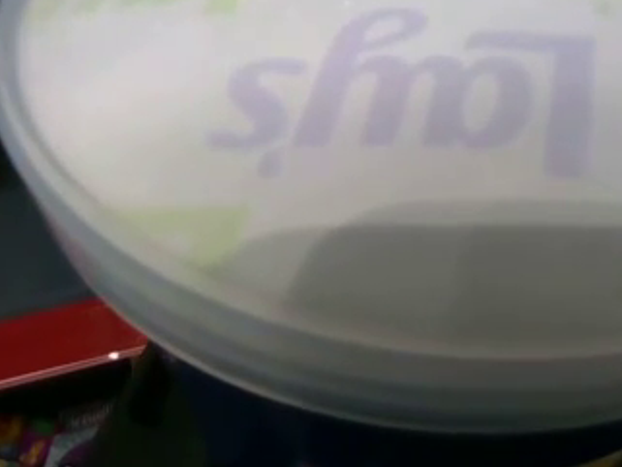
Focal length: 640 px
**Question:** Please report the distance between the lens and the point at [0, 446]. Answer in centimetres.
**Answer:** about 78.0 cm

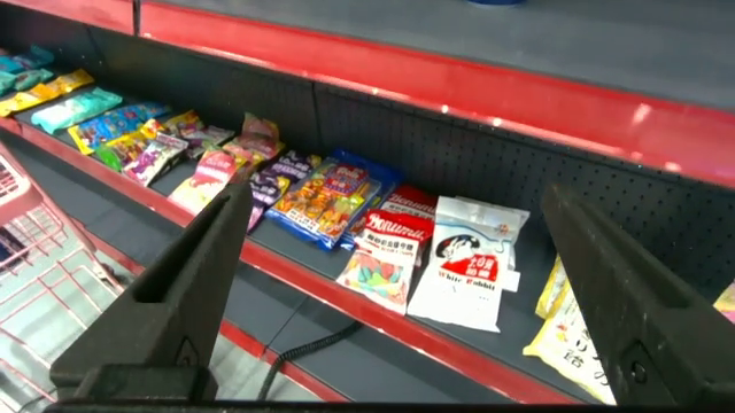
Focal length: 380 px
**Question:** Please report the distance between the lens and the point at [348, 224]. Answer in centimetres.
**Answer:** about 70.7 cm

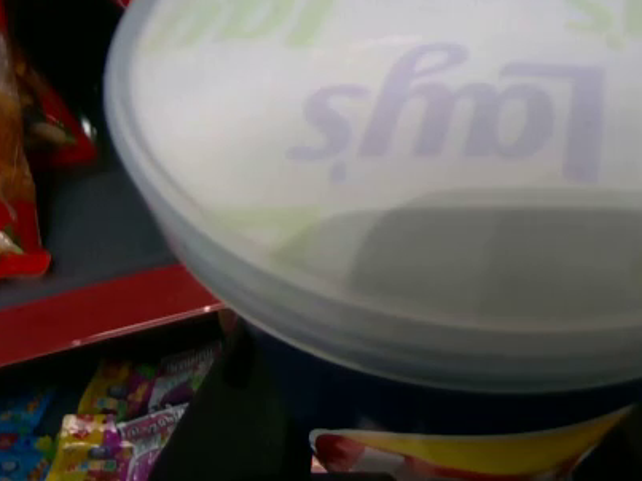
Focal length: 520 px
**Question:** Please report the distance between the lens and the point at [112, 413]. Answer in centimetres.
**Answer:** about 78.3 cm

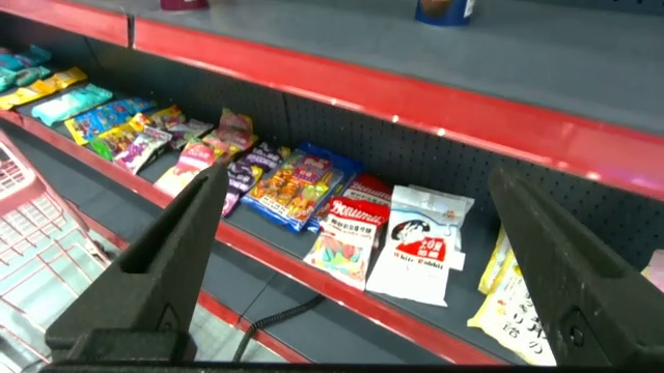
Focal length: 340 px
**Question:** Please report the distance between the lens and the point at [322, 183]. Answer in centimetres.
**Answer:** about 76.7 cm

